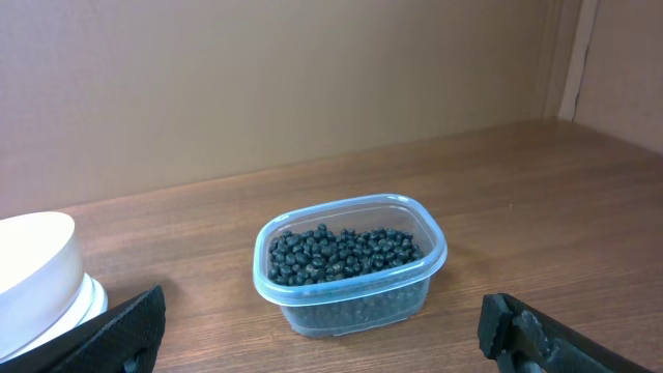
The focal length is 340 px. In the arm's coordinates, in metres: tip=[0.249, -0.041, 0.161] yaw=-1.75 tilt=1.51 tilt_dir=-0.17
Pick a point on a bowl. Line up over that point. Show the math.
Bowl: pixel (357, 304)
Going straight down, the gripper lands: below the picture
Offset right in the picture ≈ 0.005 m
Offset up in the picture ≈ 0.119 m
Picture right, in the arm's axes = (cos(yaw), sin(yaw)) = (cos(-1.75), sin(-1.75)) = (-0.178, -0.984)
Picture up, in the arm's axes = (-sin(yaw), cos(yaw)) = (0.984, -0.178)
Move = offset right × picture right + offset up × picture up = 0.005 × (-0.178, -0.984) + 0.119 × (0.984, -0.178) = (0.116, -0.026) m
New position = tip + move = (0.249, -0.041) + (0.116, -0.026) = (0.365, -0.067) m
Length of the move = √(0.116² + (-0.026)²) = 0.119 m
Lined up already (within 0.02 m)? 0.119 ≥ 0.02, so no
